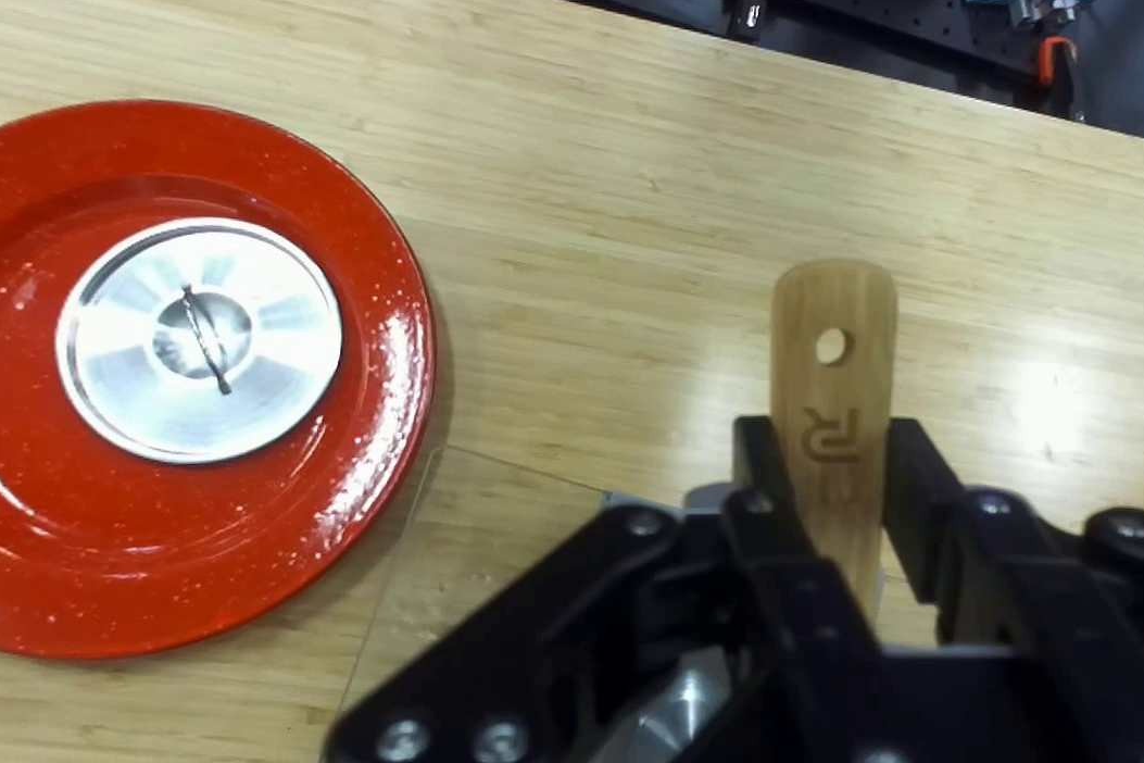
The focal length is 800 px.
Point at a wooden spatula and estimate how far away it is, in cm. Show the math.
Position in the image: (833, 297)
Edge pixels: (777, 431), (885, 439)
Apparent size = √((885 − 777)² + (439 − 431)²) = 108 px
True size ≈ 2.2 cm
Distance = focal length × true size ÷ apparent size = 800 × 2.2 ÷ 108 = 16.3 cm
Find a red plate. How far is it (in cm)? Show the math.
Position in the image: (152, 552)
Edge pixels: (215, 110), (215, 633)
Apparent size = 633 − 110 = 523 px
True size ≈ 24.3 cm
Distance = focal length × true size ÷ apparent size = 800 × 24.3 ÷ 523 = 37.2 cm
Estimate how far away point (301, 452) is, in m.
0.371
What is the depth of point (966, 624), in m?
0.125
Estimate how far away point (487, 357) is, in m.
0.410
